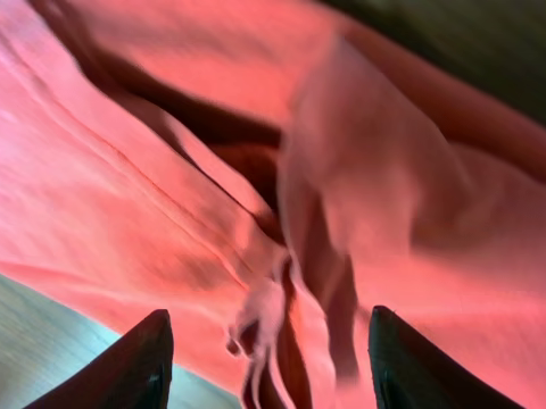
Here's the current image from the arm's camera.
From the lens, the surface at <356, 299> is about 5.7 inches away.
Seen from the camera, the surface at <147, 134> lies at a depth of 5.0 inches.
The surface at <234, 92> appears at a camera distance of 5.1 inches.
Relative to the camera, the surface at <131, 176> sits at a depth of 5.2 inches.
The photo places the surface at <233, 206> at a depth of 5.3 inches.
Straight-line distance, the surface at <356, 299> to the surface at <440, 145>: 2.6 inches.
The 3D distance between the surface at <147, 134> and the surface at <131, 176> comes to 0.7 inches.
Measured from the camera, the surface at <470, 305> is 5.5 inches away.
